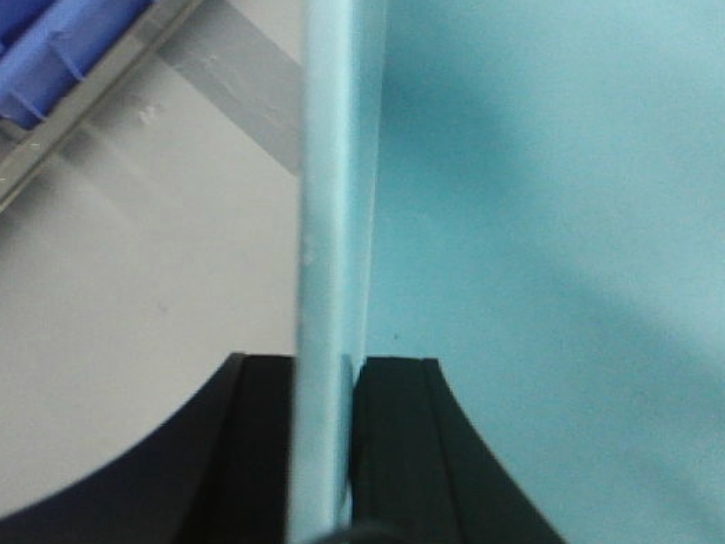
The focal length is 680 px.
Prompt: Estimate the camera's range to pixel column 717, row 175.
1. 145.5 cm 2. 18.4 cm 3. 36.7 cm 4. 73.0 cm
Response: 2

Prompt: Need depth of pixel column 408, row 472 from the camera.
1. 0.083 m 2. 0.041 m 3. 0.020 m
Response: 1

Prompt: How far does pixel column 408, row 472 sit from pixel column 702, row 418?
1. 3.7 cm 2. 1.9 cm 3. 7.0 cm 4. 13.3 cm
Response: 4

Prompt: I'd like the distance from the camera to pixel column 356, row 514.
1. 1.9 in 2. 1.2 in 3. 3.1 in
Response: 3

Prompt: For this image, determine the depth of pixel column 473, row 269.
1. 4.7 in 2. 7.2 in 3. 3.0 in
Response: 2

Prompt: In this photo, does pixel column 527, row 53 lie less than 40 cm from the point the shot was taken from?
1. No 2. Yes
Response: 2

